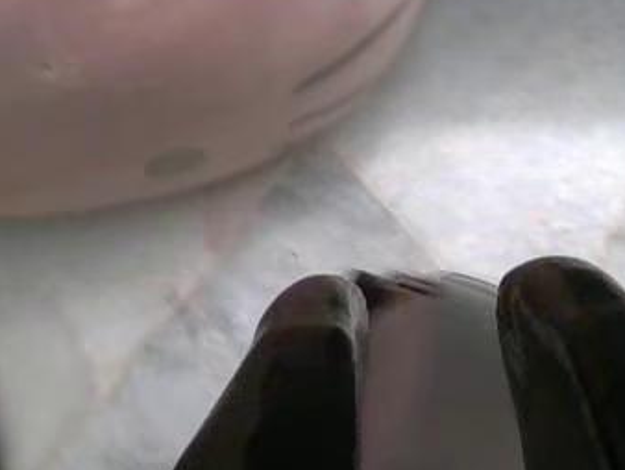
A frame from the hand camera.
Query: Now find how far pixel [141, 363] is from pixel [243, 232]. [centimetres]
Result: roughly 11.0 cm
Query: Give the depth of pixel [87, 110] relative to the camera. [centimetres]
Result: roughly 29.8 cm
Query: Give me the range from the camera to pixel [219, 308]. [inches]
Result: roughly 19.5 in
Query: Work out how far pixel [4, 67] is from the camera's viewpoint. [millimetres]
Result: roughly 268 mm
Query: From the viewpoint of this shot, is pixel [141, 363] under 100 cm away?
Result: yes
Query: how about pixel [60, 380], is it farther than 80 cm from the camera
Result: no
